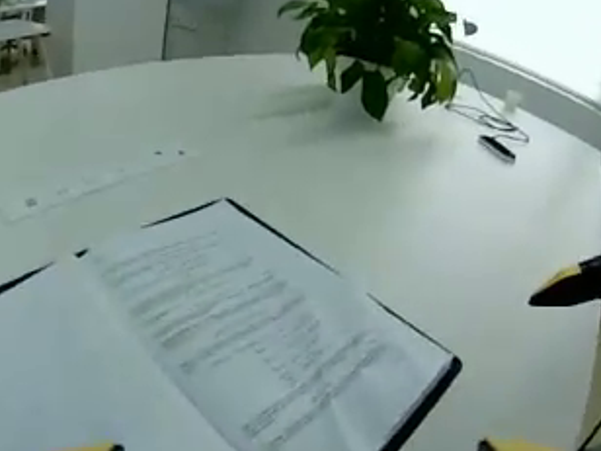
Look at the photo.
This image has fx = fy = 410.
camera proximity point column 393, row 125 vs point column 281, row 32 ... Point column 393, row 125
point column 281, row 32 to point column 32, row 219 straight line ... 2.7 m
depth at point column 32, row 219 ... 0.4 m
deeper object, point column 192, row 344 vs point column 192, row 49 ... Point column 192, row 49
camera depth of point column 196, row 47 ... 3.2 m
